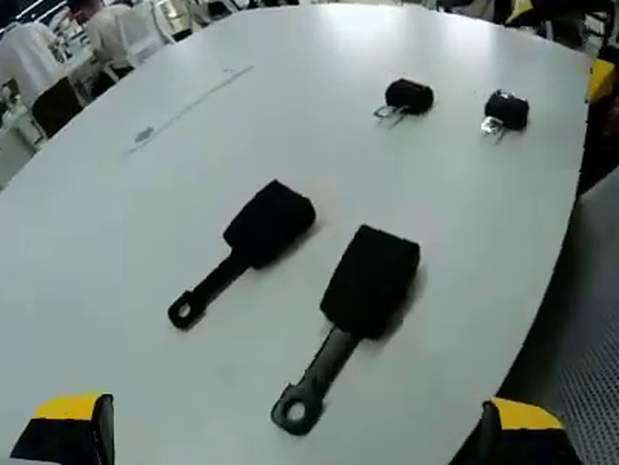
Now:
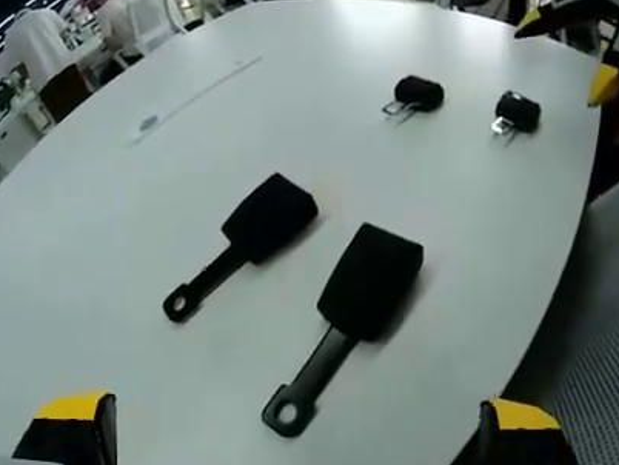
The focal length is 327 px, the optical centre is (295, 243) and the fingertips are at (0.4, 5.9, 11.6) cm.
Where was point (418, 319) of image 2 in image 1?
[417, 316]
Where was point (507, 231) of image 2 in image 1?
[498, 228]
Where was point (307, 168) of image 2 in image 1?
[301, 174]
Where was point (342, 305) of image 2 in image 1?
[344, 305]
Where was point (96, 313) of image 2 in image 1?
[99, 322]
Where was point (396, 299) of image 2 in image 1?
[396, 297]
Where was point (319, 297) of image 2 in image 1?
[321, 299]
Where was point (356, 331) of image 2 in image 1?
[359, 330]
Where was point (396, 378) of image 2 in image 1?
[399, 375]
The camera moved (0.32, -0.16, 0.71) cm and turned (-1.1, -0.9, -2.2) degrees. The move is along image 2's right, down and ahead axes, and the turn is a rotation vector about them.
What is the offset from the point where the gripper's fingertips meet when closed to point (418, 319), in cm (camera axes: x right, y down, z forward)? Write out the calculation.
Match in image 1: (417, 316)
Lens distortion: small
Corrected for the turn = (417, 316) rotated by (1.1, 0.9, 2.2) degrees = (420, 315)
Shift in y = 315 - 319 = -4 px, too small to triangulate
Estimated depth ≈ 21.1 cm
Right of the camera ≈ 8.5 cm
Down from the camera ≈ 5.2 cm
Offset = (right, down, depth) - fingertips = (8.5, 5.2, 21.1) - (0.4, 5.9, 11.6) = (8.1, -0.7, 9.5) cm
Between the fingers? no
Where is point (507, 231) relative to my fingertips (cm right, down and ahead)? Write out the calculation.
Match in image 1: (498, 228)
Lens distortion: too large to triangulate
Estimated depth ≈ 22.9 cm
Right of the camera ≈ 17.5 cm
Down from the camera ≈ -1.0 cm
Offset = (right, down, depth) - fingertips = (17.5, -1.0, 22.9) - (0.4, 5.9, 11.6) = (17.1, -6.9, 11.3) cm
Between the fingers? no
